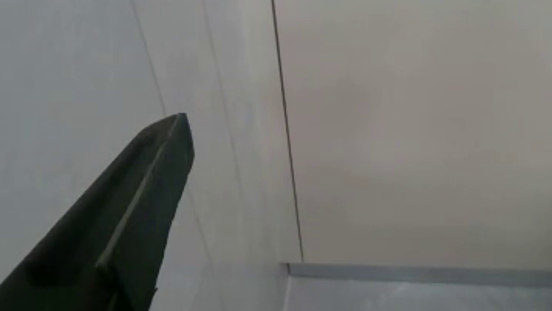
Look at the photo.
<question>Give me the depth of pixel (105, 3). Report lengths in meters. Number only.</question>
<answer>0.242</answer>
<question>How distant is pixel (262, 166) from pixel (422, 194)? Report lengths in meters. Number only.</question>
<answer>0.205</answer>
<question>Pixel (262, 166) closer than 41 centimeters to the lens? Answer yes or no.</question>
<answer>no</answer>
